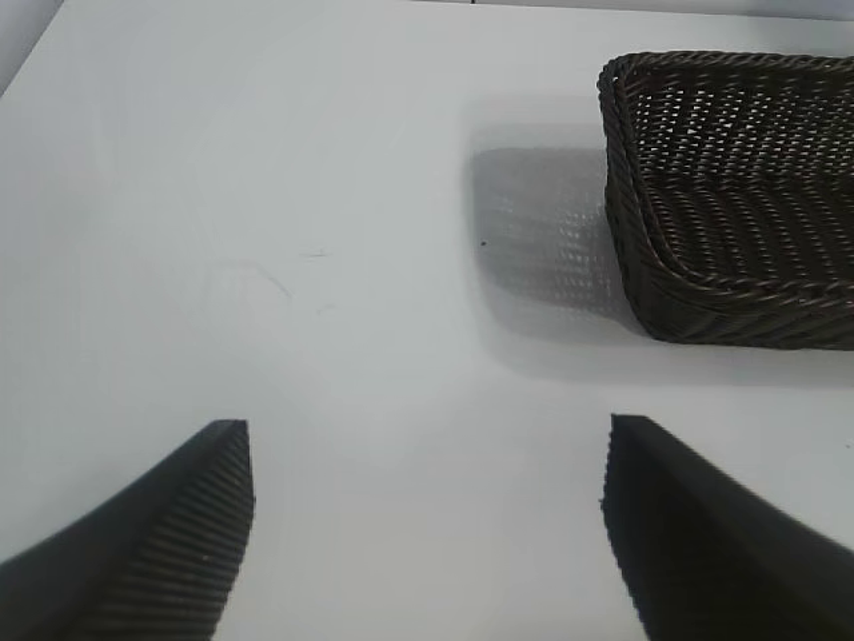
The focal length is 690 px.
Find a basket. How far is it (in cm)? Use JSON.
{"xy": [730, 187], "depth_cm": 50.7}
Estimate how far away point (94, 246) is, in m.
0.449
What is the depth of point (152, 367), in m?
0.396
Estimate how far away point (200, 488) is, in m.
0.094
